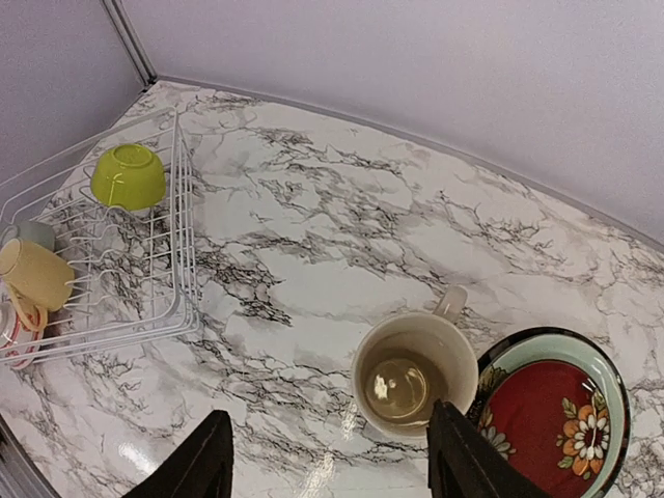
Depth ordering question: point (76, 337) in front of point (139, 466) relative to the camera? True or false?
Answer:
false
What's the z-distance of point (417, 420) from the camera in cm?
Answer:
31.9 cm
How far from the camera would you say point (365, 368) is in cm?
Answer:
29.7 cm
